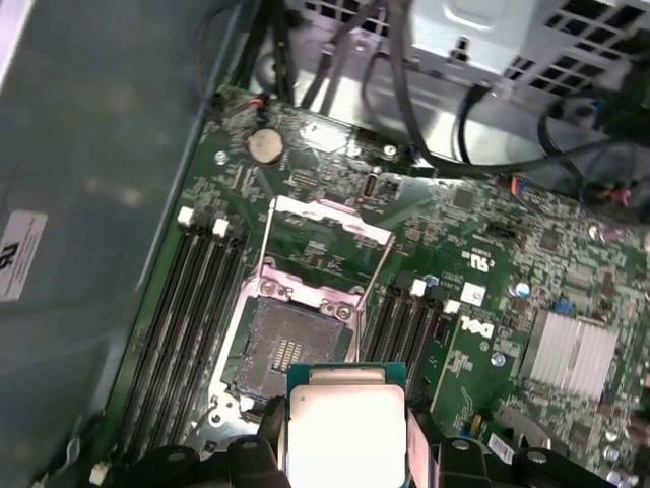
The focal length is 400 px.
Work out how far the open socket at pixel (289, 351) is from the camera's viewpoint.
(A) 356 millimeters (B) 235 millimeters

B

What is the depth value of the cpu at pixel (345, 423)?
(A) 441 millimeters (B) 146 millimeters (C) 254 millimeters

B

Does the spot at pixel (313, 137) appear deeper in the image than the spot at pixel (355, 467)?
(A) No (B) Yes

B

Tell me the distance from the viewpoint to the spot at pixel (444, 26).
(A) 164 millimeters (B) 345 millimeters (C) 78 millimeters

A

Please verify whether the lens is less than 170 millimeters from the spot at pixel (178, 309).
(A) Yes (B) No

B

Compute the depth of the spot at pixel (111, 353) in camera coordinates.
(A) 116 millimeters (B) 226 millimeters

B

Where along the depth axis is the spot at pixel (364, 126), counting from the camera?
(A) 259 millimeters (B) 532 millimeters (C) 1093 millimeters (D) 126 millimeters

A

